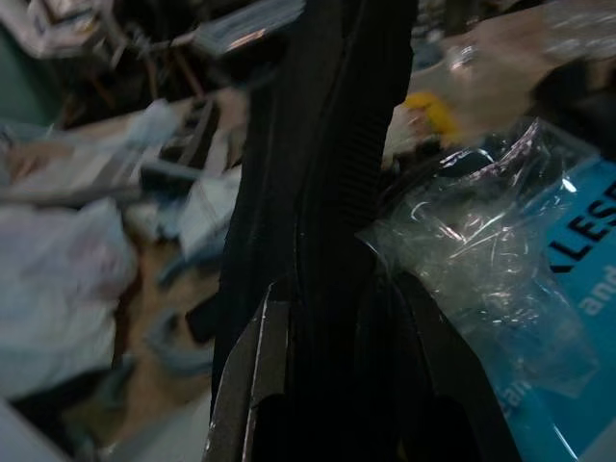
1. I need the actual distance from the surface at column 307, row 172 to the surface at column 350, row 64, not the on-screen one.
3.2 centimeters
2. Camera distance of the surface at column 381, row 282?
9.4 centimeters
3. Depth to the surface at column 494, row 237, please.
10.9 centimeters
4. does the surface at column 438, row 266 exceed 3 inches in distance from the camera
yes
